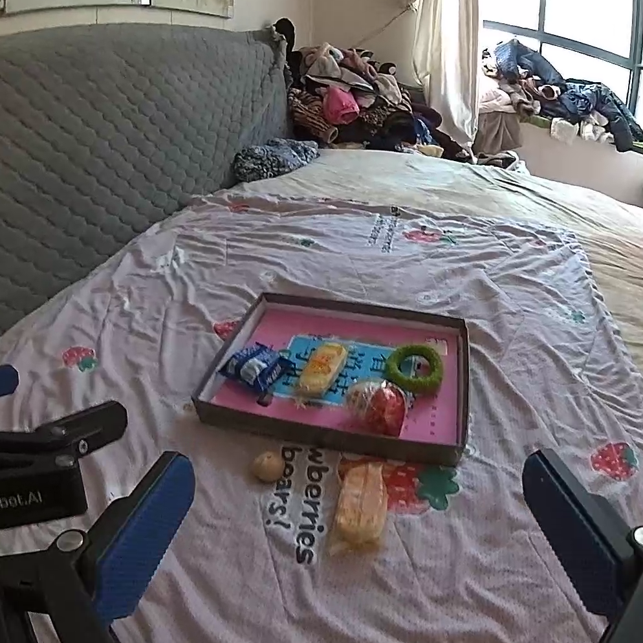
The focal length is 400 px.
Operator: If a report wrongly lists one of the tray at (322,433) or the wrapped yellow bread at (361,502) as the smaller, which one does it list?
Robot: the tray
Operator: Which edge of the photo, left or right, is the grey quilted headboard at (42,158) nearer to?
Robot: left
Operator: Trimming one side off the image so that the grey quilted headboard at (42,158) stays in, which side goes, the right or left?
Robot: right
